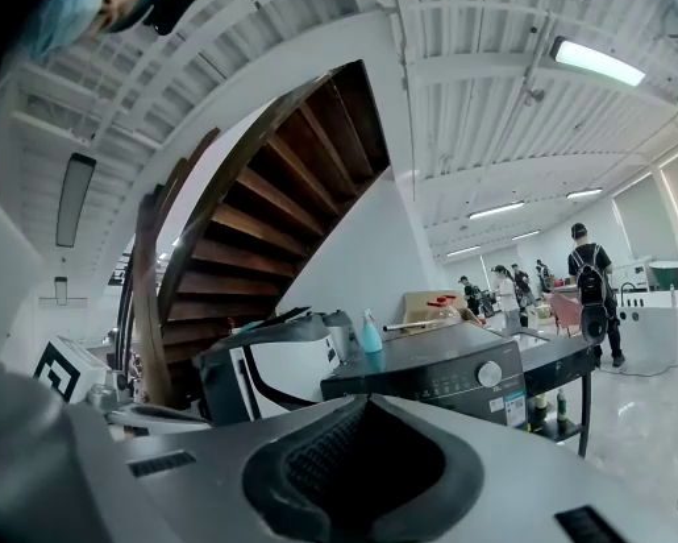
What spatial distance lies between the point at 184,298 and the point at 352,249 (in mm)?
1576

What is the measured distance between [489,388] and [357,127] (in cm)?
197.7

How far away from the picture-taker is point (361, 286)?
1994mm

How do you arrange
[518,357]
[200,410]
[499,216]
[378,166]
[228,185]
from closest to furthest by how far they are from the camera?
[518,357]
[228,185]
[200,410]
[378,166]
[499,216]

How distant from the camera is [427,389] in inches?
16.69

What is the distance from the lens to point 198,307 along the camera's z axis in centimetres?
149.0

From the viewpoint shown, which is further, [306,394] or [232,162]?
[232,162]

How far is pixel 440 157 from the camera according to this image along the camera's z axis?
7.021 feet

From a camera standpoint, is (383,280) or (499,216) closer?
(383,280)

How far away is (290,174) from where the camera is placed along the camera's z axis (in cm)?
141.6

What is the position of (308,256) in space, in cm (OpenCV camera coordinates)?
(-32.9, -16.6, 217.6)

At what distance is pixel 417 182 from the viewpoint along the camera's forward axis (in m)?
2.278

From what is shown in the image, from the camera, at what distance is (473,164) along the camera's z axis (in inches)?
89.53

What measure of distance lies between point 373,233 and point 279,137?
122.5 centimetres

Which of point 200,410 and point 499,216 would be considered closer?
point 200,410

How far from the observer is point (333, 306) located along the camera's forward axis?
2039mm

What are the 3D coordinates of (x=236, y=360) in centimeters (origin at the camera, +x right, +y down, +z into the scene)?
(-46.2, 37.5, 78.5)

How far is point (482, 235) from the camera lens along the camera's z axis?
4.661 meters

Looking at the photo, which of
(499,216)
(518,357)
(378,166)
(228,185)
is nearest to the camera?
(518,357)

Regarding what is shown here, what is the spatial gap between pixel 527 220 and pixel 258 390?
657.3 centimetres

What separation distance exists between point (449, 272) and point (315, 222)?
4609mm

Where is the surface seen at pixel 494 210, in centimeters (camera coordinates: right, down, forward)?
(294.1, -129.2, 312.8)

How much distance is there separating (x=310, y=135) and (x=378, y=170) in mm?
1034
